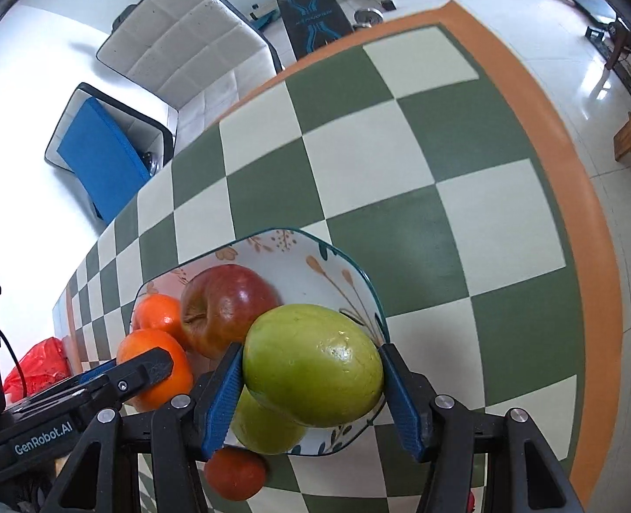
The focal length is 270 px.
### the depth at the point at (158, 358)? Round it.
It's 0.13 meters away.

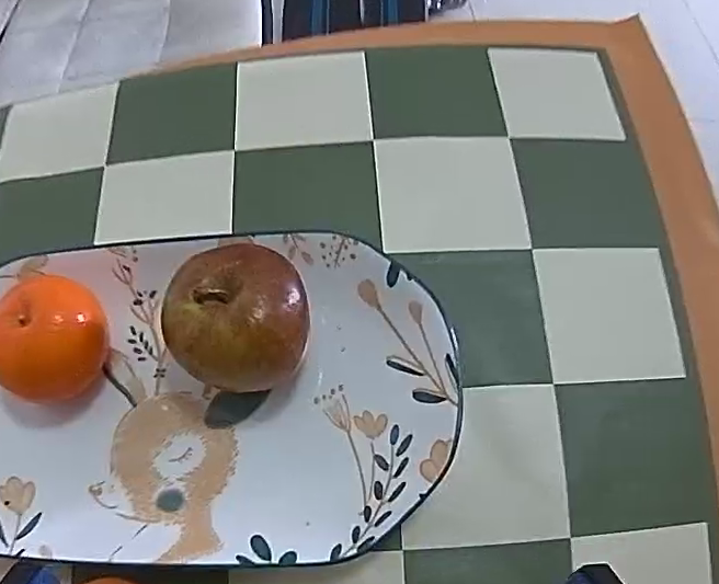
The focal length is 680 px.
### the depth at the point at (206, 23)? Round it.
It's 0.84 meters away.

